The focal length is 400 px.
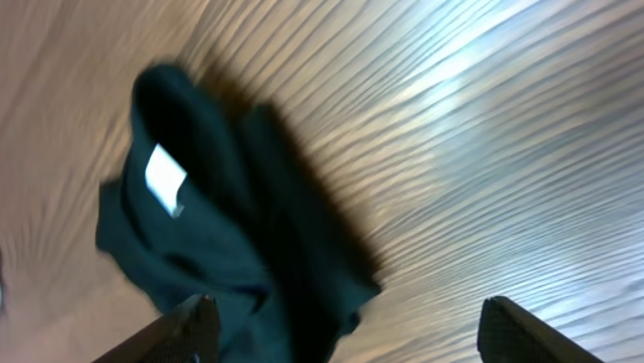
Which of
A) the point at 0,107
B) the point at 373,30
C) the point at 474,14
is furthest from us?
the point at 0,107

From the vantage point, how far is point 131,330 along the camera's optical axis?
1.602ft

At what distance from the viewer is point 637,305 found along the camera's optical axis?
21.8cm

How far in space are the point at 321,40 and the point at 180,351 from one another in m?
0.210

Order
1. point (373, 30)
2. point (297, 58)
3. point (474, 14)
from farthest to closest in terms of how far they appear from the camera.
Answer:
point (297, 58) > point (373, 30) > point (474, 14)

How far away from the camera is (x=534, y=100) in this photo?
20.5 cm

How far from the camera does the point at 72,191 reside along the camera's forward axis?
43.9 centimetres

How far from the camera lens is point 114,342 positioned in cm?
52.1

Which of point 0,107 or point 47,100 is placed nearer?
point 47,100

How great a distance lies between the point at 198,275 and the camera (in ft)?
0.903

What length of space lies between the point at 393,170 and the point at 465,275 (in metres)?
0.085

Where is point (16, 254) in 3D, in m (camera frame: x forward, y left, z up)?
(0.556, 0.402, -0.096)

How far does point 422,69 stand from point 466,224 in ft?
0.327

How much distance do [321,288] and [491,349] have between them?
195 millimetres

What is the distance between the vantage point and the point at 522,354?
0.073 metres

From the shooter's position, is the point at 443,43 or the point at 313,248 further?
the point at 313,248

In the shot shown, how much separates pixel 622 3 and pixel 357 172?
0.169 meters

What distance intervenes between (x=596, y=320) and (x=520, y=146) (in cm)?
11.7

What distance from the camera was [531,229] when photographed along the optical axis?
0.755ft

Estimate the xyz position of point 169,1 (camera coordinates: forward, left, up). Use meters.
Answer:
(0.292, 0.110, 0.130)

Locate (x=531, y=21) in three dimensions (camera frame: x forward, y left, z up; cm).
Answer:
(19.2, -10.6, 8.0)

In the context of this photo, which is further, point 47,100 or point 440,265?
point 47,100

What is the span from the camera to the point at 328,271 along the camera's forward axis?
0.902 feet
